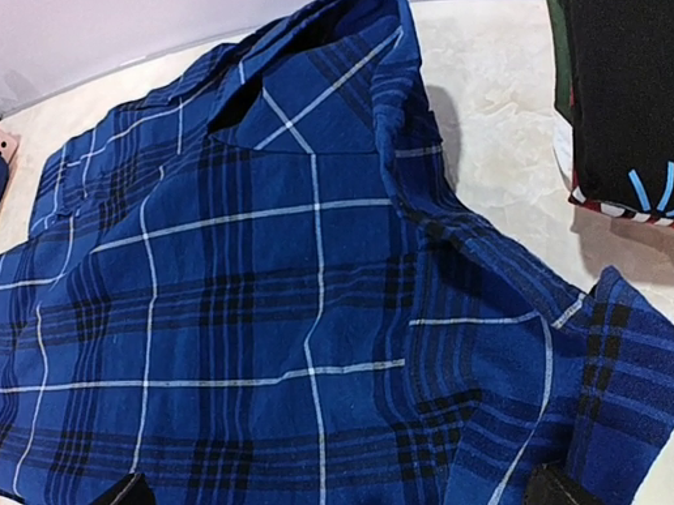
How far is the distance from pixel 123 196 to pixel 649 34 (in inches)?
14.17

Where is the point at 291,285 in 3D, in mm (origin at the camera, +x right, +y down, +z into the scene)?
(-27, 20, 268)

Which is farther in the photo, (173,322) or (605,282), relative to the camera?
(173,322)

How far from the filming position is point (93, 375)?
288 millimetres

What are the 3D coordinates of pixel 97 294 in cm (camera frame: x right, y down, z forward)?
(-18.3, 3.0, 30.7)

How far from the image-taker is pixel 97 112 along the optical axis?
0.444m

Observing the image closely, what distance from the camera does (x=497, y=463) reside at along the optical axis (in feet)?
0.530

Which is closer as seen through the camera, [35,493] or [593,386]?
[593,386]

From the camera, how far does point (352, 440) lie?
22.4 cm

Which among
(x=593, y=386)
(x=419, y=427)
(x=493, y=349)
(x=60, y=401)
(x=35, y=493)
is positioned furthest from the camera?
(x=60, y=401)

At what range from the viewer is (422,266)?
244 mm

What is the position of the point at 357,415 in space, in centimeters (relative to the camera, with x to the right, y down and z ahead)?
(1.1, 8.7, 22.6)

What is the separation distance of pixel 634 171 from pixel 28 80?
732mm

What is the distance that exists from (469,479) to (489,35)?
0.299 metres

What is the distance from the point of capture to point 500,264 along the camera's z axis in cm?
15.3

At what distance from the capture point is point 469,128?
0.906 ft

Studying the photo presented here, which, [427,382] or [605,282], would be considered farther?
[427,382]

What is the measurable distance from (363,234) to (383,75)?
9.5cm

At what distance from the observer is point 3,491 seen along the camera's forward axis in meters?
0.255

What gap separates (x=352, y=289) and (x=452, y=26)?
0.735 feet

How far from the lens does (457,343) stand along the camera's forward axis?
20.0 centimetres

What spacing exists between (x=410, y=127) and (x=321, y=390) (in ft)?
0.485

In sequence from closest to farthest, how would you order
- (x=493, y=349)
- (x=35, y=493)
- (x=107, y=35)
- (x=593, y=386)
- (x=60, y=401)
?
(x=593, y=386) < (x=493, y=349) < (x=35, y=493) < (x=60, y=401) < (x=107, y=35)
